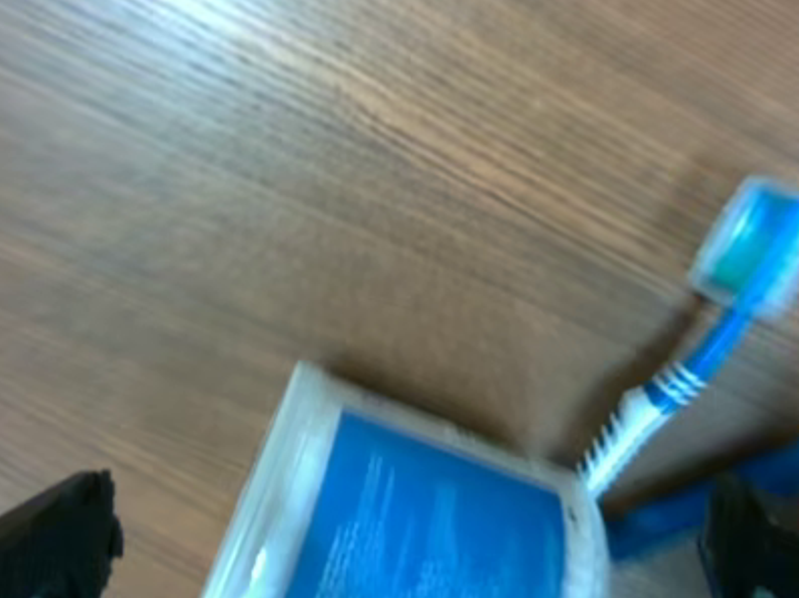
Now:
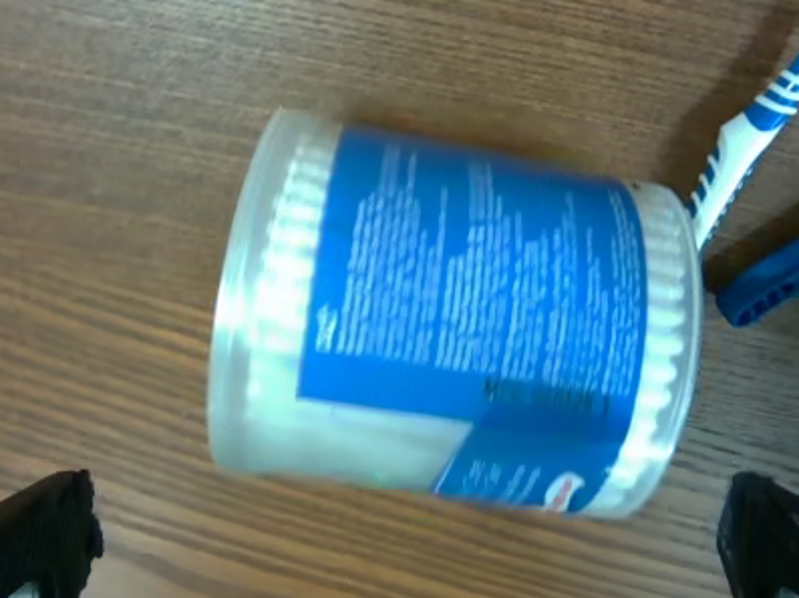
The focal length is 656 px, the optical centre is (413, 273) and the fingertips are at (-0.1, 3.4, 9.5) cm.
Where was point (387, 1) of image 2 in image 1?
[377, 236]
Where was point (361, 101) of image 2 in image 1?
[340, 310]
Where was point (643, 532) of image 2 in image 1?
out of view
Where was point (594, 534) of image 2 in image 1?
out of view
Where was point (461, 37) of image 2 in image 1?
[433, 279]
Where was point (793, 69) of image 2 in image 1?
[687, 365]
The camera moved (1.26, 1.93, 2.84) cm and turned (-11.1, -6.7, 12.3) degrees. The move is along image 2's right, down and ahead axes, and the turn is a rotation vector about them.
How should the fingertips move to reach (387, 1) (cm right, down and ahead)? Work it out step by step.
Match in image 1: (377, 236)
Lens distortion: small
Corrected for the turn = (377, 236) rotated by (11.1, 6.7, -12.3) degrees = (432, 107)
Parallax in y = 107 - 1 = 106 px
Pixels from centre = 107 - 273 = -166 px
Depth = (focal length * move down - pixels from centre * move ahead) / parallax = (656 * 1.93 - (-166) * 2.84) / 106 = (1266.08 - (-471.44)) / 106 = 1737.52 / 106 = 16.4 cm
Right of the camera = (x - centre x) * depth / focal length = (387 - 413) * 16.4 / 656 = -0.6 cm
Down from the camera = (y - centre y) * depth / focal length = (1 - 273) * 16.4 / 656 = -6.8 cm
Offset = (right, down, depth) - fingertips = (-0.6, -6.8, 16.4) - (-0.1, 3.4, 9.5) = (-0.5, -10.2, 6.9) cm
Between the fingers? no
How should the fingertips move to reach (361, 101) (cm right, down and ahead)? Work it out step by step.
Match in image 1: (340, 310)
Lens distortion: small
Corrected for the turn = (340, 310) rotated by (11.1, 6.7, -12.3) degrees = (412, 190)
Parallax in y = 190 - 101 = 89 px
Pixels from centre = 190 - 273 = -83 px
Depth = (focal length * move down - pixels from centre * move ahead) / parallax = (656 * 1.93 - (-83) * 2.84) / 89 = (1266.08 - (-235.72)) / 89 = 1501.8 / 89 = 16.9 cm
Right of the camera = (x - centre x) * depth / focal length = (361 - 413) * 16.9 / 656 = -1.3 cm
Down from the camera = (y - centre y) * depth / focal length = (101 - 273) * 16.9 / 656 = -4.4 cm
Offset = (right, down, depth) - fingertips = (-1.3, -4.4, 16.9) - (-0.1, 3.4, 9.5) = (-1.2, -7.8, 7.4) cm
Between the fingers? no
